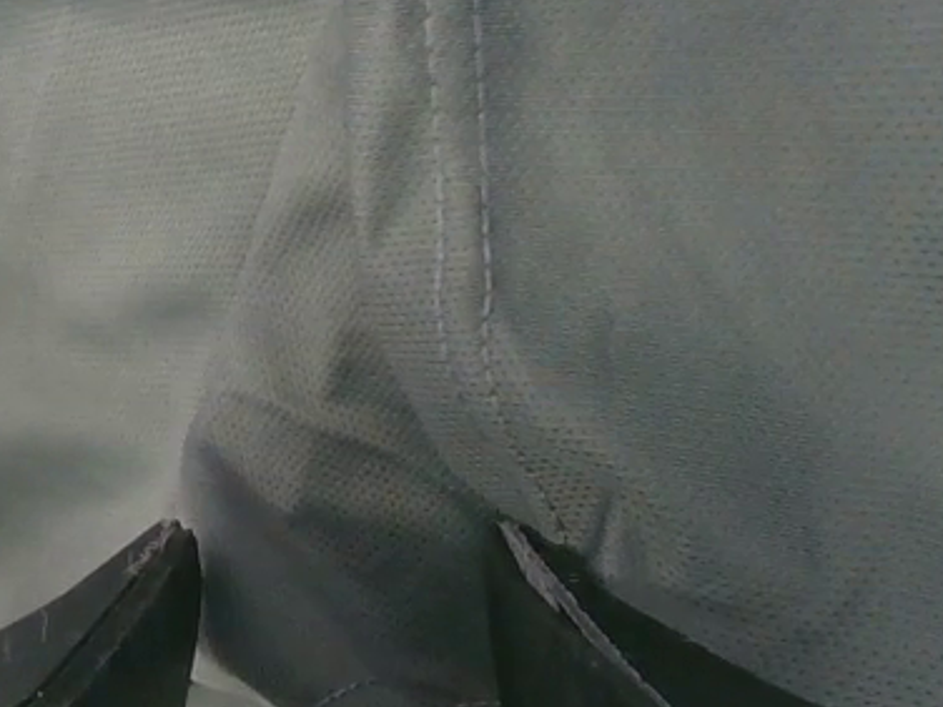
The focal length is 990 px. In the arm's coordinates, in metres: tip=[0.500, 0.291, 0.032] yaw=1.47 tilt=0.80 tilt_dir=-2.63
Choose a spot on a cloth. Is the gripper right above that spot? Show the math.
Cloth: pixel (387, 179)
Going straight down, the gripper lands at: (362, 526)
Gap right in the image ≈ 0.005 m
Gap up in the image ≈ 0.053 m
Image right, in the arm's axes = (cos(yaw), sin(yaw)) = (cos(1.47), sin(1.47)) = (0.101, 0.995)
Image up, in the arm's axes = (-sin(yaw), cos(yaw)) = (-0.995, 0.101)
Move = gap right × image right + gap up × image up = 0.005 × (0.101, 0.995) + 0.053 × (-0.995, 0.101) = (-0.052, 0.010) m
Target = tip + move = (0.500, 0.291) + (-0.052, 0.010) = (0.448, 0.301) m
Distance to move = √((-0.052)² + 0.010²) = 0.053 m
Lined up (within 0.02 m)? 0.053 ≥ 0.02, so no
